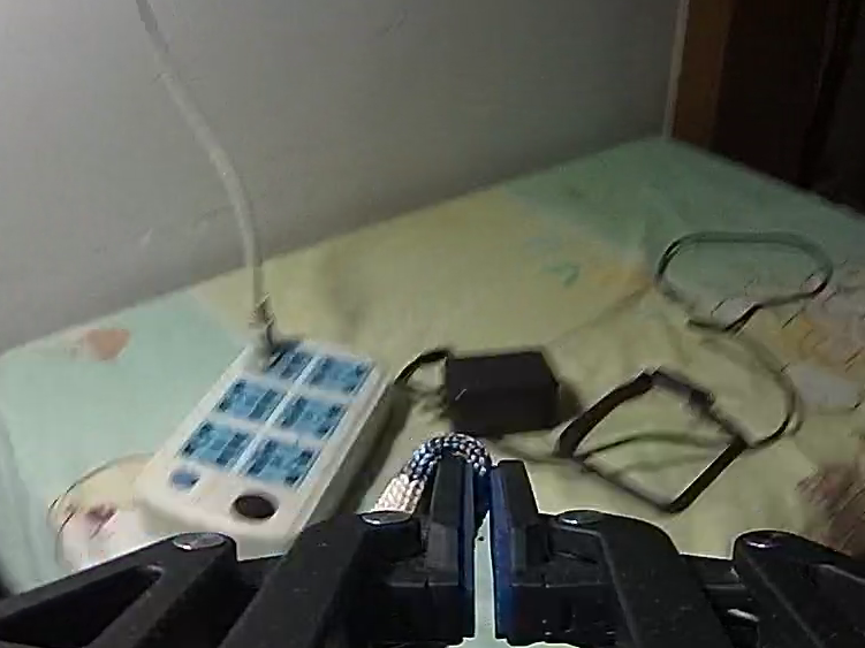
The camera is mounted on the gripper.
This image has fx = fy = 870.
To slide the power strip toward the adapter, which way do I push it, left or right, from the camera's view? Right
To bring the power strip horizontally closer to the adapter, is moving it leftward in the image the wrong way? Yes
